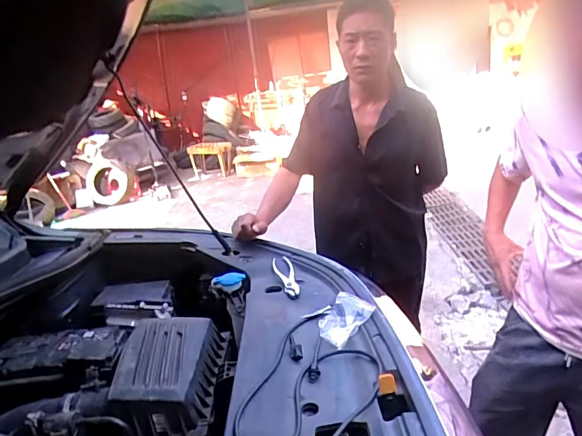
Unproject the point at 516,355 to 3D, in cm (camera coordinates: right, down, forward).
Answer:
(56.3, 34.3, 107.7)

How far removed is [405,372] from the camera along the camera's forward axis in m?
0.641

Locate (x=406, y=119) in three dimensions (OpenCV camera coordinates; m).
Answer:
(0.348, -0.296, 1.296)

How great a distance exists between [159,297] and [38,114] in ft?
1.937

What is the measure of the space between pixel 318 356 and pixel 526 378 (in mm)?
627

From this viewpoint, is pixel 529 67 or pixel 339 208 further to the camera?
pixel 339 208

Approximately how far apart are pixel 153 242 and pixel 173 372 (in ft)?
1.781

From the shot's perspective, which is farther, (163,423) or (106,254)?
(106,254)

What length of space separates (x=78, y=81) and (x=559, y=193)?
1.184m

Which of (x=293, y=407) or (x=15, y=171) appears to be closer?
(x=293, y=407)

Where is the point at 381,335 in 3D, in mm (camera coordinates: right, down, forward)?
(161, 209, 767)

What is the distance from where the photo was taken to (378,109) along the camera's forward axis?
4.274 feet

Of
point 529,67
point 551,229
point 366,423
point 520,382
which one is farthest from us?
point 520,382

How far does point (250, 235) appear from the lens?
1208 mm

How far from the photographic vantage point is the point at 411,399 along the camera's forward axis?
23.68 inches

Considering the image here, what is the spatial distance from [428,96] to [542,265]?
56.1 cm

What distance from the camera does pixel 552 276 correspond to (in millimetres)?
964

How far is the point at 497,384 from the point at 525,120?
0.661 metres

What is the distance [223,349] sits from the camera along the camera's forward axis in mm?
1011

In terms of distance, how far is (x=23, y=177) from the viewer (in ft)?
3.951

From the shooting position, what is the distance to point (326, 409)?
64.5cm

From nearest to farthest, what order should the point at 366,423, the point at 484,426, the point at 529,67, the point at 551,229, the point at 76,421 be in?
1. the point at 366,423
2. the point at 76,421
3. the point at 529,67
4. the point at 551,229
5. the point at 484,426

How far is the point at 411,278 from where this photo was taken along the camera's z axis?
146.3cm
